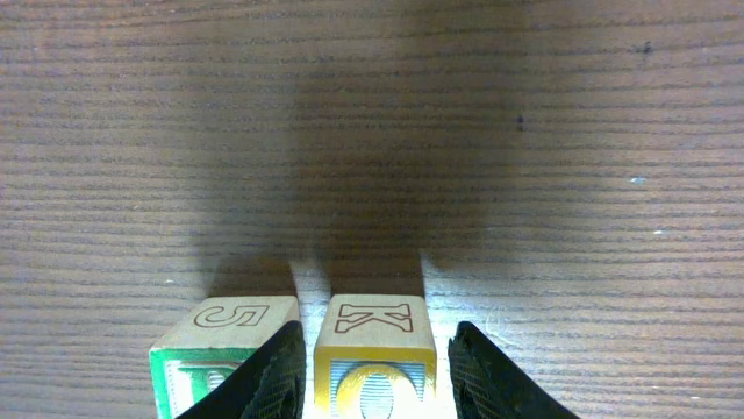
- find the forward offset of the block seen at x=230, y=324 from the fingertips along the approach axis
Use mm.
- 7 mm
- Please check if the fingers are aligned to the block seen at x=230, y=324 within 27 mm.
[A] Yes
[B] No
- B
